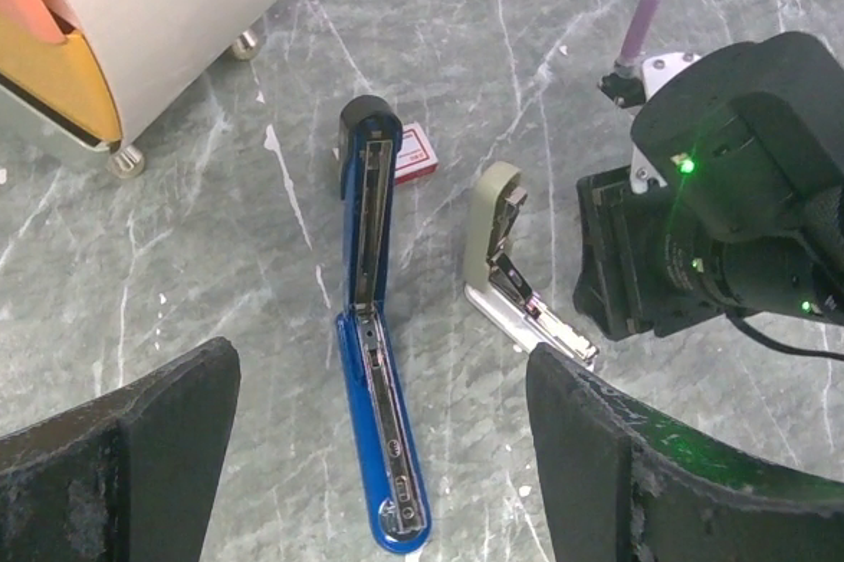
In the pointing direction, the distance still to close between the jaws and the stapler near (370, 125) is 16.2 centimetres.
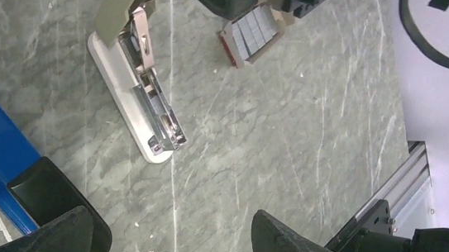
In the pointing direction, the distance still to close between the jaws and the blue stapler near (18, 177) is 2.9 centimetres.
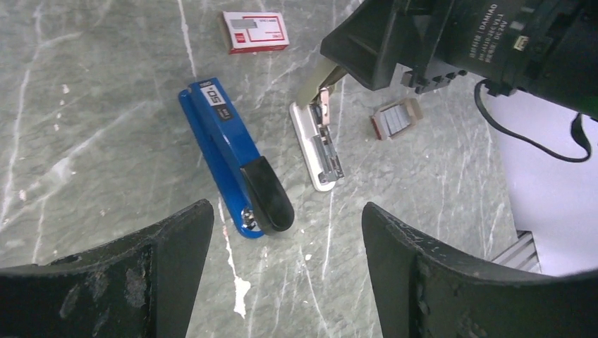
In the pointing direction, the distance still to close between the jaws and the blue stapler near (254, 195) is 5.7 centimetres.
